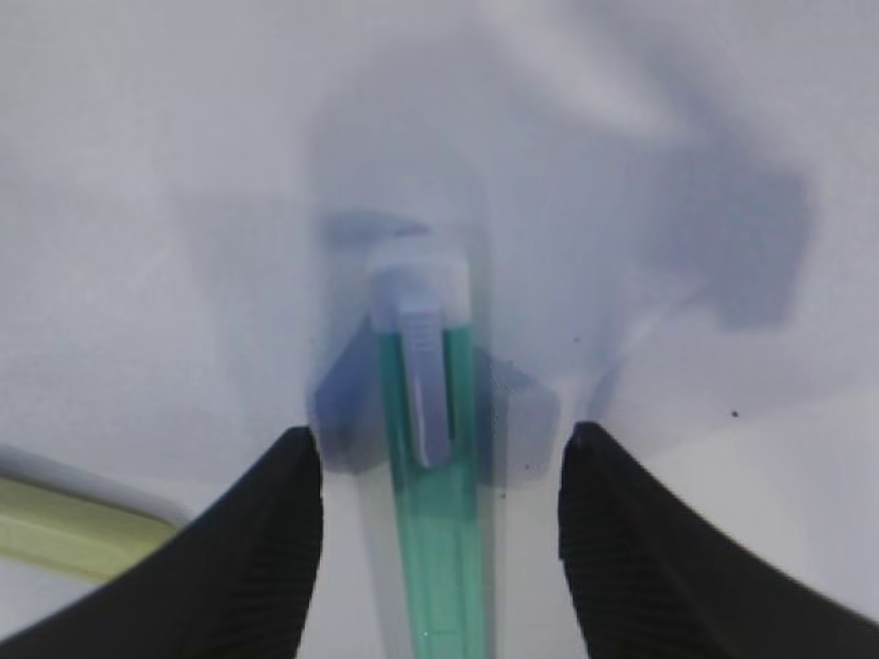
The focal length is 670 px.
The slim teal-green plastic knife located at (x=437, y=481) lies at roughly twelve centimetres from the camera.
